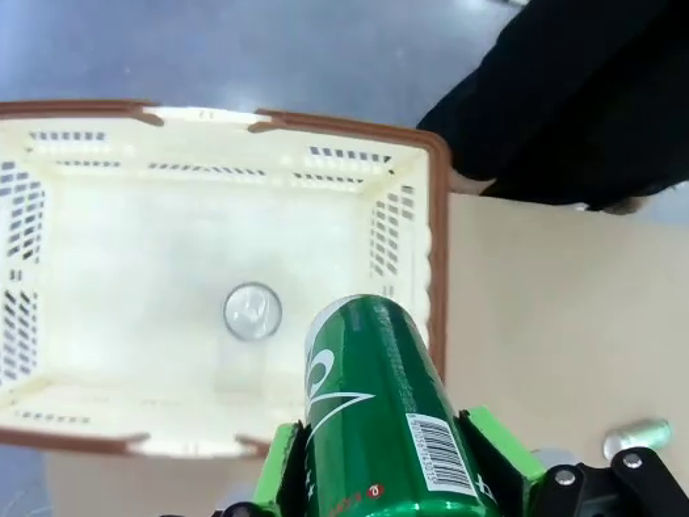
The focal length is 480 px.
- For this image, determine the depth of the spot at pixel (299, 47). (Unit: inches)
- Its depth is about 57.8 inches.
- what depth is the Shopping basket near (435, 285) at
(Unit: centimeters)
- About 36.8 centimeters.
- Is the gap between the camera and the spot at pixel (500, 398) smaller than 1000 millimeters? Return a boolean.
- true
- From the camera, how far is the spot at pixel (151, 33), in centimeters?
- The spot at pixel (151, 33) sits about 135.7 centimeters away.
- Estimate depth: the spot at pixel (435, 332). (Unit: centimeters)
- Somewhere near 36.2 centimeters.
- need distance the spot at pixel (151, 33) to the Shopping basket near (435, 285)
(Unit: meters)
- Roughly 1.436 meters.
